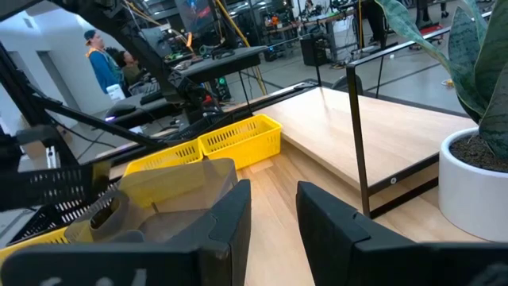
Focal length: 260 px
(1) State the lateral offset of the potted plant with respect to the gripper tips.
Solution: Roughly 19.0 centimetres right.
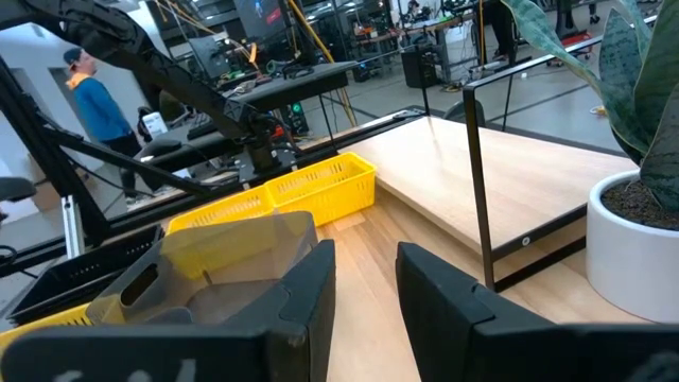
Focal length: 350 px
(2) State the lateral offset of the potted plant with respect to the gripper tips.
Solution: Roughly 19.0 centimetres right.
